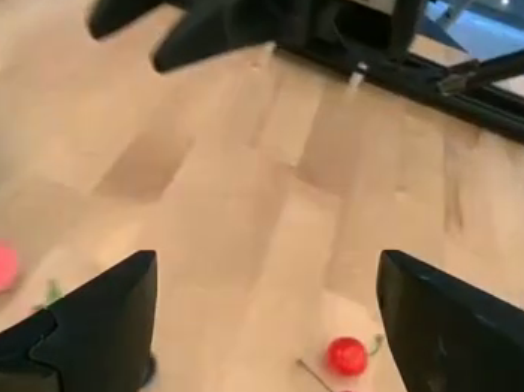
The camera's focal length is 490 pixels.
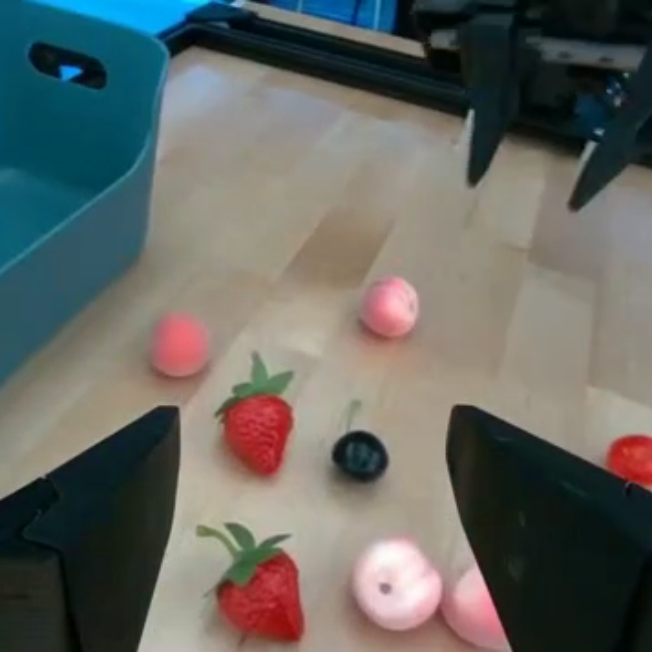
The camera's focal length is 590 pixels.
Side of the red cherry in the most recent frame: right.
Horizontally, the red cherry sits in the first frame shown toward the right.
